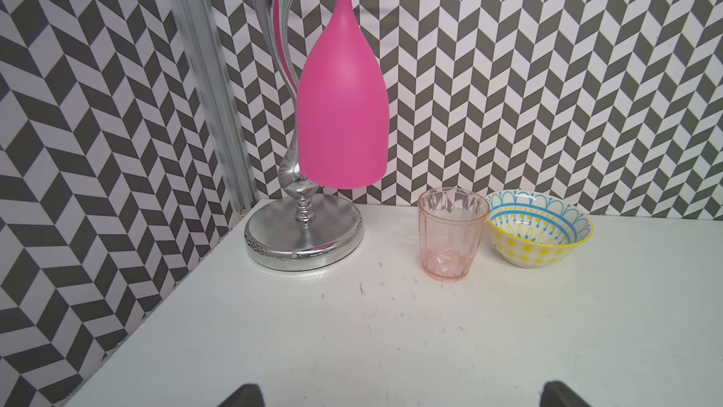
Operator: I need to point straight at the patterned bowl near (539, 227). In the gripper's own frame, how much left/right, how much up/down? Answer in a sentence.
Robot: It's 21.9 cm right and 10.0 cm down in the gripper's frame.
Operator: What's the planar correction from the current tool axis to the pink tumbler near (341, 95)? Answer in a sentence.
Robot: To line the gripper up with the pink tumbler near (341, 95) in its own frame, it should move 2.8 cm left and 6.6 cm up.
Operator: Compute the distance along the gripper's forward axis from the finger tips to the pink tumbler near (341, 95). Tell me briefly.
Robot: Roughly 17.5 cm ahead of the tips.
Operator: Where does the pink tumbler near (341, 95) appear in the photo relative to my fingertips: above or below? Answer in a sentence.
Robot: The pink tumbler near (341, 95) appears above the fingertips in the photo.
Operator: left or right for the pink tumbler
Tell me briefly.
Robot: Hmm, left.
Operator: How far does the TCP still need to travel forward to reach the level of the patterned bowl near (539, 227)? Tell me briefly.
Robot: 28.5 cm in the pointing direction.
